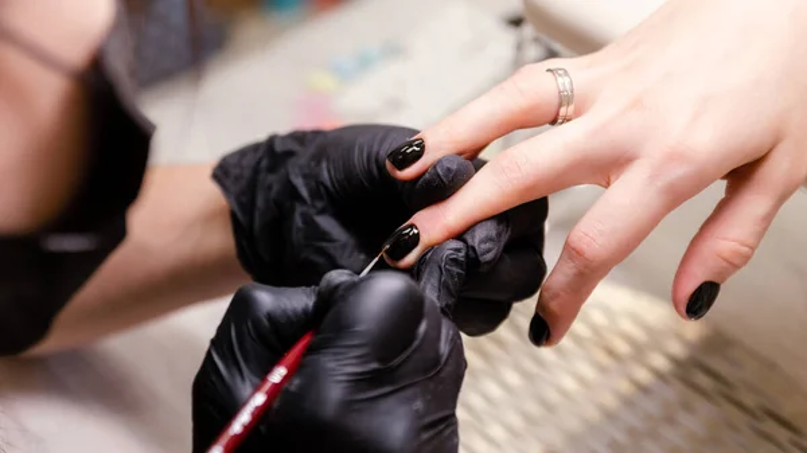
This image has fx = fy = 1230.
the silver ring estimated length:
2 cm
